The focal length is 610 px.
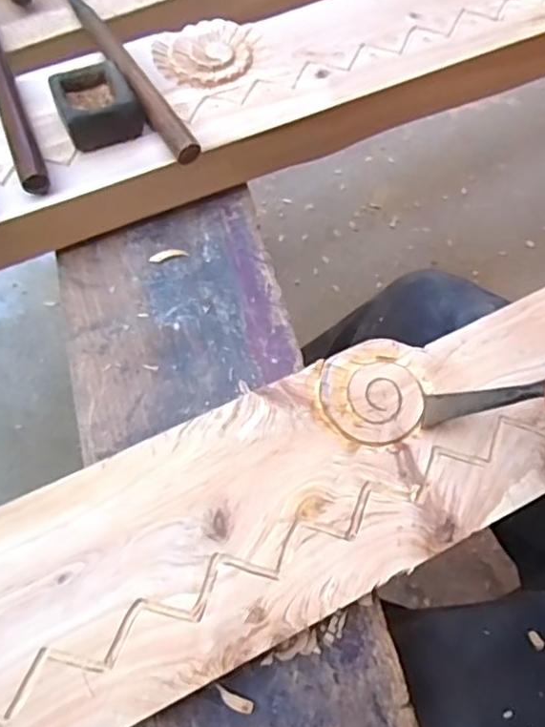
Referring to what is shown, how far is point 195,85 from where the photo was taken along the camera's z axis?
1.449 ft

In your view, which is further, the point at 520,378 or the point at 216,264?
the point at 216,264

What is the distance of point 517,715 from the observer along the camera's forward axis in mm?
366

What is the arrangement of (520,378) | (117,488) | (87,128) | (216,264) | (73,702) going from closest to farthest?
1. (73,702)
2. (117,488)
3. (520,378)
4. (87,128)
5. (216,264)

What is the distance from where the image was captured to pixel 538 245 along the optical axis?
3.764ft

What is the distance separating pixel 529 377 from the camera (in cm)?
35.5

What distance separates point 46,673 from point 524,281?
104.1 cm

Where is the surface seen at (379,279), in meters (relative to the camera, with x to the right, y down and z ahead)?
(0.190, -0.150, 1.087)

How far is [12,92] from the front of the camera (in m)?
0.42

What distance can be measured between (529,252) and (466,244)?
0.12 metres

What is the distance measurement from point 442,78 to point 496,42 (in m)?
0.05

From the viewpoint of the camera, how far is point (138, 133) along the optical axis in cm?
41.2

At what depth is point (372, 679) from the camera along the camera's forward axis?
0.33 m

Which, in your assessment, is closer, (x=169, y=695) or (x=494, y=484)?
(x=169, y=695)

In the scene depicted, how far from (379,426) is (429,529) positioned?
2.29 inches

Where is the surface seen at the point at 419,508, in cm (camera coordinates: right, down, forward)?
(7.6, 7.5, 31.8)

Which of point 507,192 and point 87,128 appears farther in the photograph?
point 507,192

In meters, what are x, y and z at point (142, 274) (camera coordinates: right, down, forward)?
(-0.091, -0.063, 0.432)

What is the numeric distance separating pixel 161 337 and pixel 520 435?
0.757 feet

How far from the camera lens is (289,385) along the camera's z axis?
0.34 m

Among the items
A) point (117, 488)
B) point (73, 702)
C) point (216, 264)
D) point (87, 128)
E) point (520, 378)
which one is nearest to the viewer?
point (73, 702)

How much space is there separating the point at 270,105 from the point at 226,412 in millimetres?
235

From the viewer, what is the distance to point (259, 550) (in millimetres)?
304
